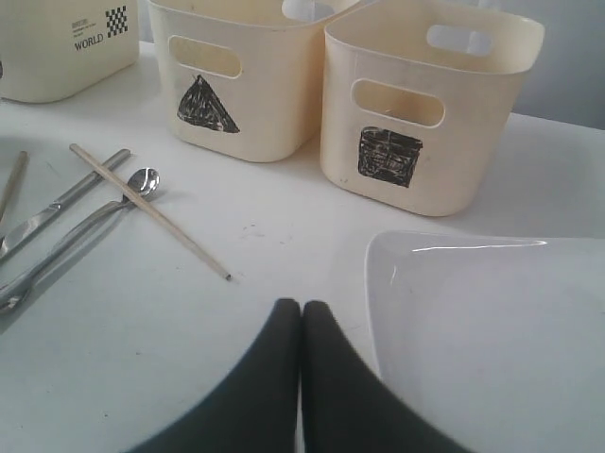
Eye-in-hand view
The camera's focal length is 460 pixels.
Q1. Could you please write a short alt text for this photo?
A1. Cream-coloured bins stand on a white table with metal cutlery, thin sticks and a shallow white tray.

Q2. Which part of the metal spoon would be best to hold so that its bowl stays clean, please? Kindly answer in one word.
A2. Handle

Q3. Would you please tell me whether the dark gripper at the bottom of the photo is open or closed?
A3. It looks closed.

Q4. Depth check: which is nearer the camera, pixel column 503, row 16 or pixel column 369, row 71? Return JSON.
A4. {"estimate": "pixel column 369, row 71"}

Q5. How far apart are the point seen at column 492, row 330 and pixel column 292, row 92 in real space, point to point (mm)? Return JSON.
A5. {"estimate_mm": 271}

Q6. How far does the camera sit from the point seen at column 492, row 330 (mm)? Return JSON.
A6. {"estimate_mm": 329}

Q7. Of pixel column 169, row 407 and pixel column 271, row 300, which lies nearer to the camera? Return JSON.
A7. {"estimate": "pixel column 169, row 407"}

